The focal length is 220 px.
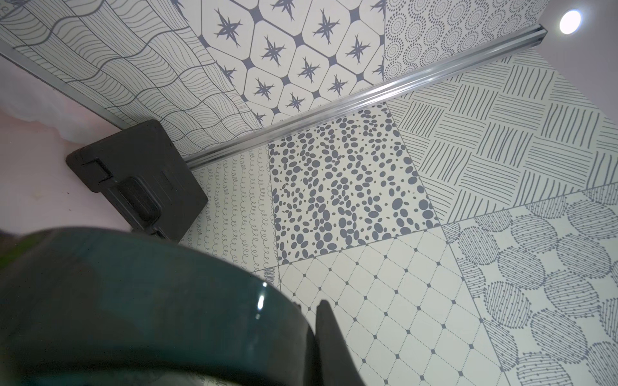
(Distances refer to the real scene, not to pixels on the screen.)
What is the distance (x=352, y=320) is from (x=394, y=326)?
72 mm

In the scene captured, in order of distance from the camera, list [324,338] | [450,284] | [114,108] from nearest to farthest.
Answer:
[324,338], [450,284], [114,108]

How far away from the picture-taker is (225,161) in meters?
0.656

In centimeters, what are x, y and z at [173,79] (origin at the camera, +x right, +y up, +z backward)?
(-27.6, 21.1, -44.9)

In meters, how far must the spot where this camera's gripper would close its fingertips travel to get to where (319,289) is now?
0.370

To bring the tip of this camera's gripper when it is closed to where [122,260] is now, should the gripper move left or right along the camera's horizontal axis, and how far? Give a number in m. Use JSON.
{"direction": "left", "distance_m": 0.043}

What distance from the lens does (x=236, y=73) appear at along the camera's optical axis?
0.463 metres

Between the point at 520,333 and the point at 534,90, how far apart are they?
17.71 inches

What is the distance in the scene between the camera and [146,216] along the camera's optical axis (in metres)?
0.440

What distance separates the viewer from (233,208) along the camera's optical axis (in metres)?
0.580

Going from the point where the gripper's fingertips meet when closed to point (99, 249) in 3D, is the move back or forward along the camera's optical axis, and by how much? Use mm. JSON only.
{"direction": "back", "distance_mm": 45}

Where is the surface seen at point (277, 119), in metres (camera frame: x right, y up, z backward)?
(-0.078, 0.179, -0.600)

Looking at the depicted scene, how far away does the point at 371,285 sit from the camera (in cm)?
41.0

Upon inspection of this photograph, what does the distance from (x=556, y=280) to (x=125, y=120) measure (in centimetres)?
87.9

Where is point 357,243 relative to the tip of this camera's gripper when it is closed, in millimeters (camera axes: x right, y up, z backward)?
(106, -55, -351)

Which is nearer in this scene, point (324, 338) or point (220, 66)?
point (324, 338)

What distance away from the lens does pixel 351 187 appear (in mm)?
497

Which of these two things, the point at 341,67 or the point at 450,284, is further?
the point at 341,67

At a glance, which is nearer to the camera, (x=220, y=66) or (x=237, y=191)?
(x=220, y=66)

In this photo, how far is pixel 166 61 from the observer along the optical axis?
0.415 m

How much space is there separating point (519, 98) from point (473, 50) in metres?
0.147

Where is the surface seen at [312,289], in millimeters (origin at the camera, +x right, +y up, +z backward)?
(13, -191, -442)

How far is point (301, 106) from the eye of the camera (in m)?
0.572

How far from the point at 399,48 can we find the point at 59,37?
2.066 feet

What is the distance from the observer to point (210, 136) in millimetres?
609

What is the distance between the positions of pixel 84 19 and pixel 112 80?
107 mm

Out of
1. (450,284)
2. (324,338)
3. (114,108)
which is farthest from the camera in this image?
(114,108)
